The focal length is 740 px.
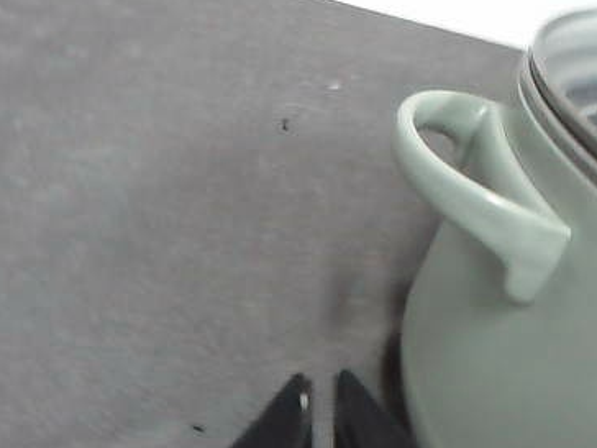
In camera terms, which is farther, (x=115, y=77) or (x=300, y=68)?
(x=300, y=68)

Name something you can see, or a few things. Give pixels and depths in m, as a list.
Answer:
- grey worktop [35,233]: 0.334 m

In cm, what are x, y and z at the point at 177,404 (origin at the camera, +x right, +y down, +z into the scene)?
(-4.3, 6.5, 27.3)

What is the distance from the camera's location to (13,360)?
0.899 feet

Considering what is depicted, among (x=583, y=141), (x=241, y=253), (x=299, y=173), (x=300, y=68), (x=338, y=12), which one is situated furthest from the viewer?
(x=338, y=12)

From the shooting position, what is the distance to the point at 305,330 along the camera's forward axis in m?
0.320

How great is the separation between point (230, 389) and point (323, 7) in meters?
0.503

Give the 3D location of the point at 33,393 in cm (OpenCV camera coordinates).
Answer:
(-9.1, 5.9, 26.5)

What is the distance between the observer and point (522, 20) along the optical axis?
28.50 inches

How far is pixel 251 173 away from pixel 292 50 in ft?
0.676

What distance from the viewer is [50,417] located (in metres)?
0.257

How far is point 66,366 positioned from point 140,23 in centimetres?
35.0

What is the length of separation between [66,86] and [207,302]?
20.2 cm

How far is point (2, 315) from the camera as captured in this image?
11.43 inches

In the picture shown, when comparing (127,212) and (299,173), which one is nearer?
(127,212)

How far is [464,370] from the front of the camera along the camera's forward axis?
225mm

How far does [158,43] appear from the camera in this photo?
0.540 metres

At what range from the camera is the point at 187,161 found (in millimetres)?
413
